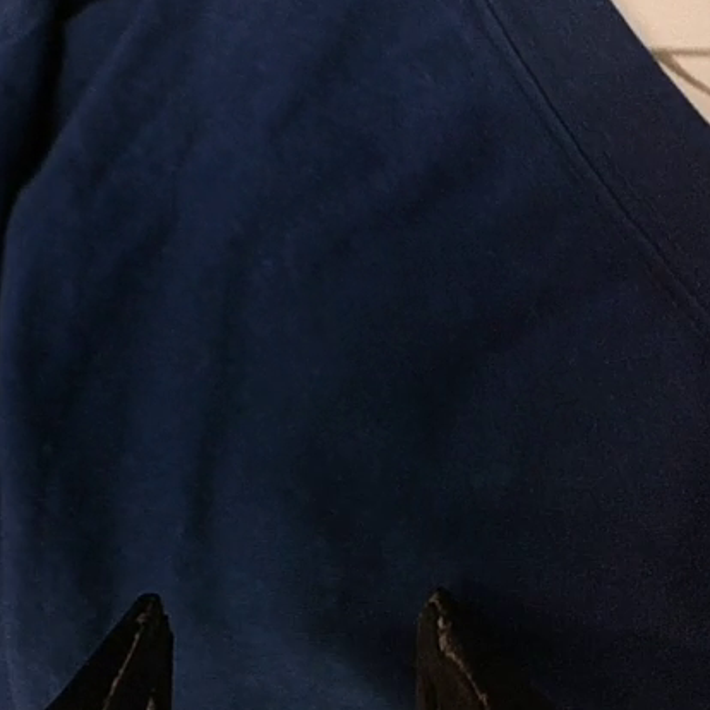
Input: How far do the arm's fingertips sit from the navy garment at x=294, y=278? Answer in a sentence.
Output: The distance separating the navy garment at x=294, y=278 from the fingertips is 6.8 centimeters.
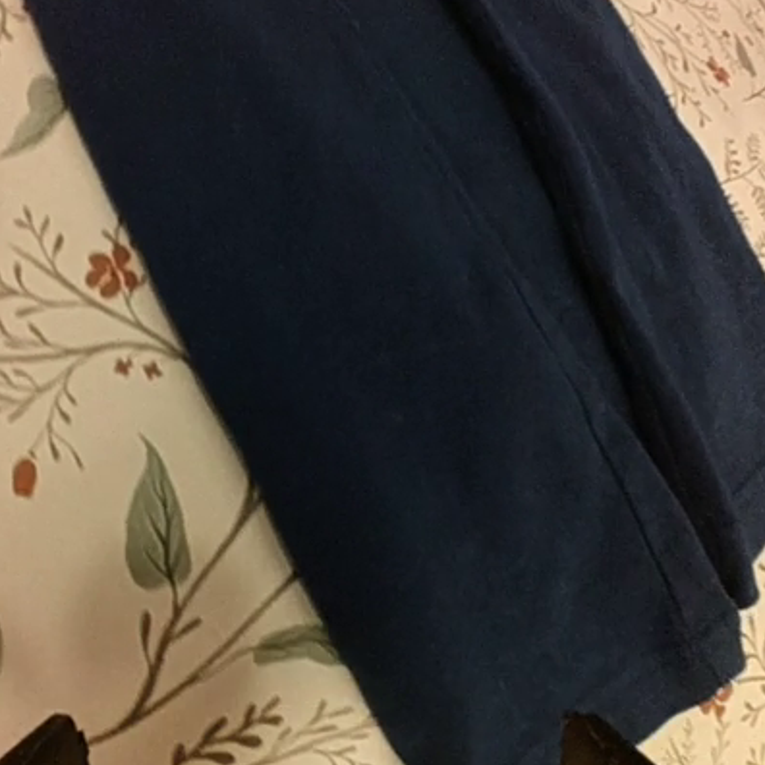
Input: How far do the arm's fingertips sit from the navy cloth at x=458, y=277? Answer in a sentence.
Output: The distance separating the navy cloth at x=458, y=277 from the fingertips is 12.4 centimeters.
